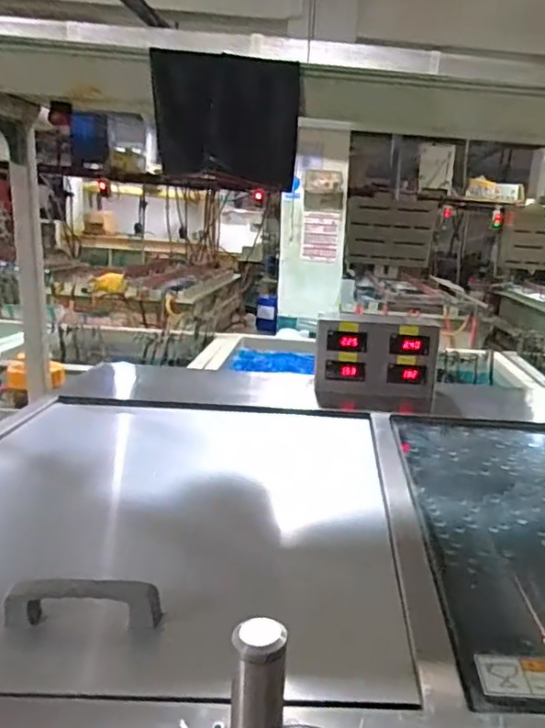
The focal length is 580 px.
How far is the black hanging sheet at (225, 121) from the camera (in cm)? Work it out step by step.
Endpoints: (154, 112), (300, 112)
Actual size ≈ 28.6 cm
Apparent size = 300 - 154 = 146 px
Depth = focal length * actual size / apparent size = 580 * 28.6 / 146 = 113.6 cm
